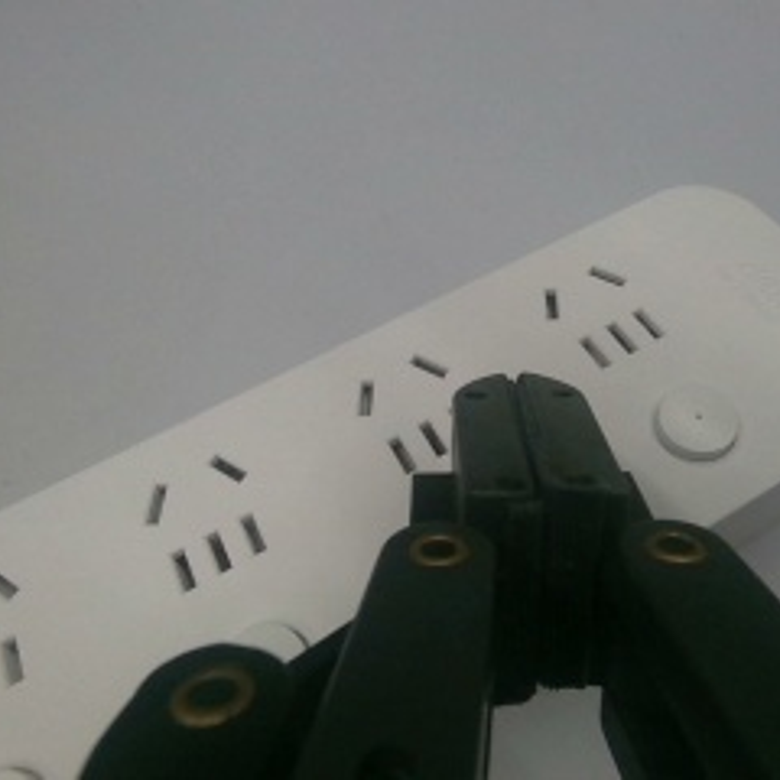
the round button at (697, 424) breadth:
1.4 centimeters.
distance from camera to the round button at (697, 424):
12.5 centimeters.
